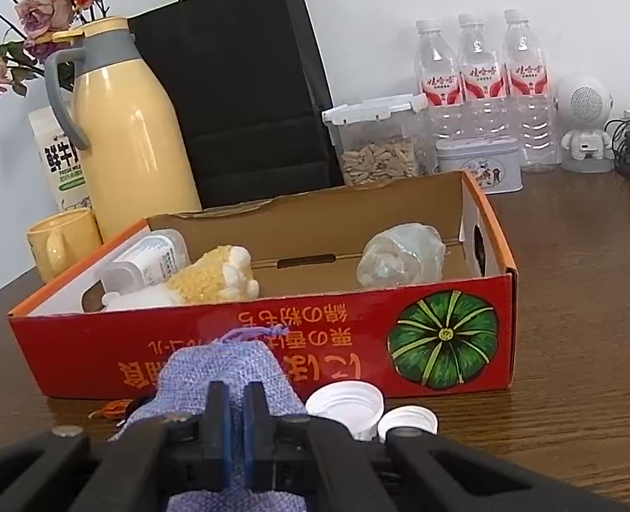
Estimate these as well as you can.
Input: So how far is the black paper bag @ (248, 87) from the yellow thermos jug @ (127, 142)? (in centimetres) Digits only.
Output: 18.2
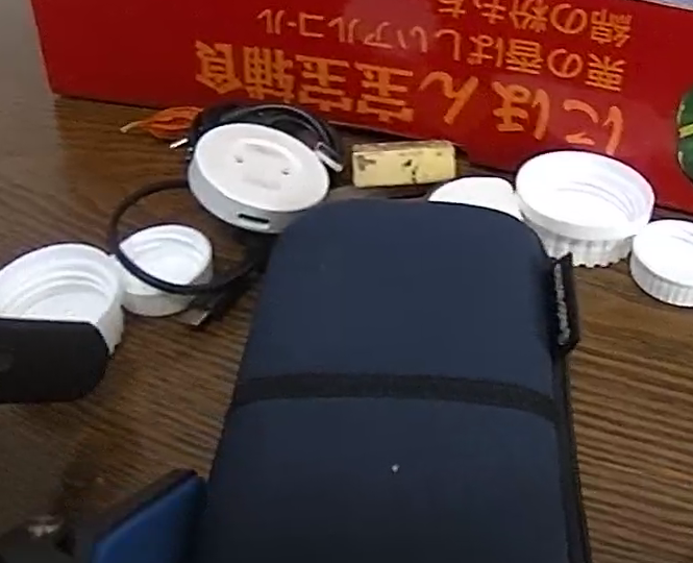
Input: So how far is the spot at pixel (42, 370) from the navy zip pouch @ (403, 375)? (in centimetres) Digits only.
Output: 7.6
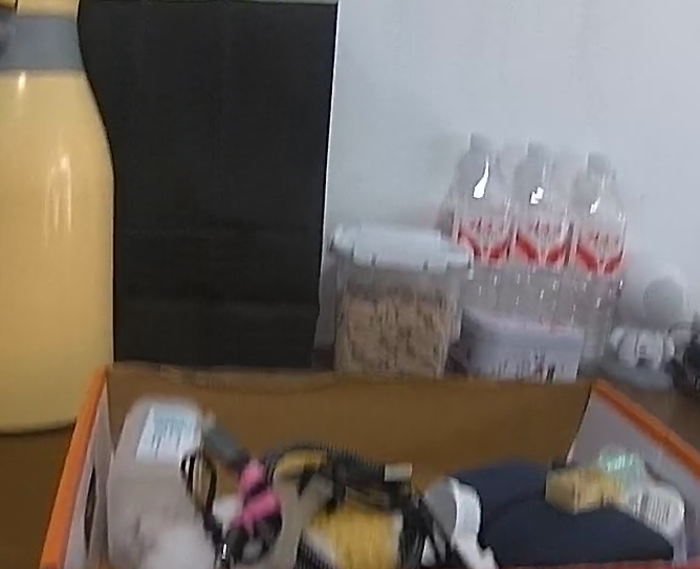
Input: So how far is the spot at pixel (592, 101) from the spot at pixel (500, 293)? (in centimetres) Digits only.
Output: 23.9
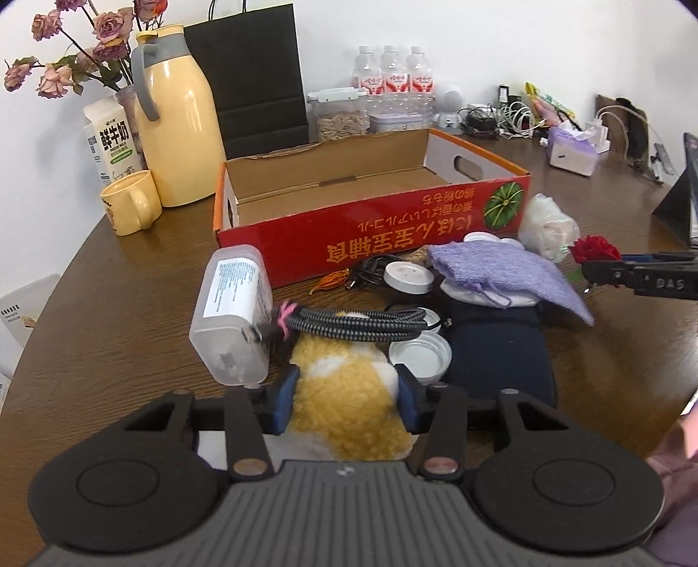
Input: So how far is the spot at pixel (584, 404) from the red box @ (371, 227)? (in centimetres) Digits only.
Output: 22.8
